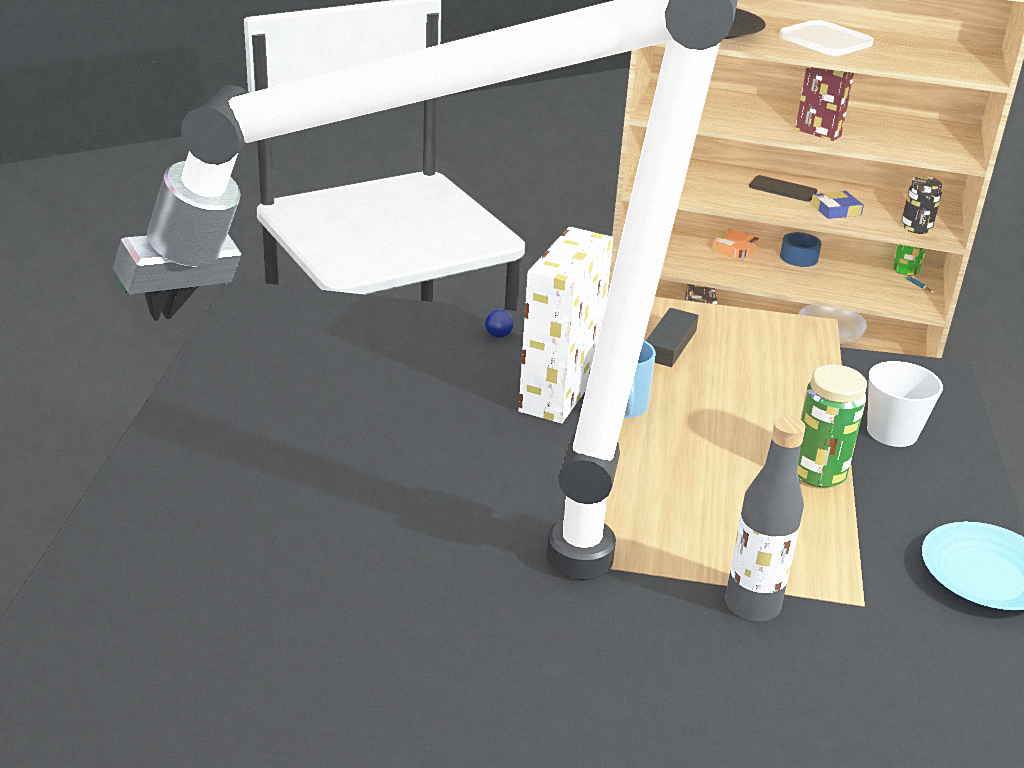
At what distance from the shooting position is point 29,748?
1.169m

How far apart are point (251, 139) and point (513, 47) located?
0.881 ft

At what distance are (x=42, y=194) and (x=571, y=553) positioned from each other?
2845 millimetres

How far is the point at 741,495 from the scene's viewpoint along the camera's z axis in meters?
1.538

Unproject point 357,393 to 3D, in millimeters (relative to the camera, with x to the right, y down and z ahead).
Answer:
(-201, 12, 1679)

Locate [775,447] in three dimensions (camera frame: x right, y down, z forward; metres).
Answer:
(0.257, 0.062, 1.261)

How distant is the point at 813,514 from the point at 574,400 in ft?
1.116

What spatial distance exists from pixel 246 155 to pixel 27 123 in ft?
2.123

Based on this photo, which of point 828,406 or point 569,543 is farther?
point 828,406

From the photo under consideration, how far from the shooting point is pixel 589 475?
1324mm

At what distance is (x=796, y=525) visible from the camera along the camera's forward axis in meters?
1.298

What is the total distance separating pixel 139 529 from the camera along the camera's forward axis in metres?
1.430

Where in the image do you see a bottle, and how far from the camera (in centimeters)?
(768, 528), 129.0 centimeters

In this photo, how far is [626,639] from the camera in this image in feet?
4.349

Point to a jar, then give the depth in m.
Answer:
(830,424), 1.503 m

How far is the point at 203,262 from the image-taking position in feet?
4.216

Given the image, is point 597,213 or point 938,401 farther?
point 597,213

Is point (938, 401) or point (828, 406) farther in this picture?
point (938, 401)

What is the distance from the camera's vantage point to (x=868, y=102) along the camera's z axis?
3.038 metres
